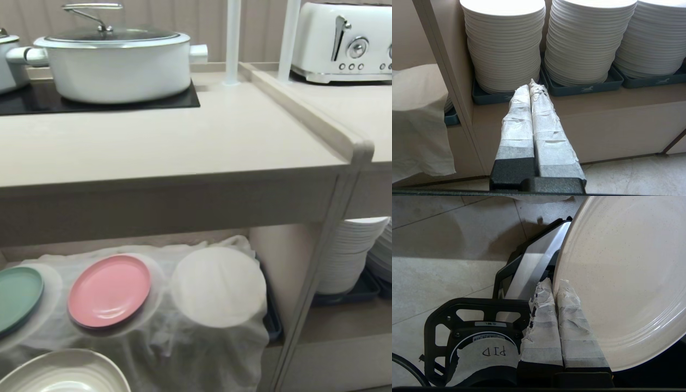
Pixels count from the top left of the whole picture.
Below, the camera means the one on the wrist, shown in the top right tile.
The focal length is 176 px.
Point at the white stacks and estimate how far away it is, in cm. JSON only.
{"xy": [506, 46], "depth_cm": 48.7}
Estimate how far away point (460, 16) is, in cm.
52.8
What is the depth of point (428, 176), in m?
0.734
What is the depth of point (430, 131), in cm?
53.3
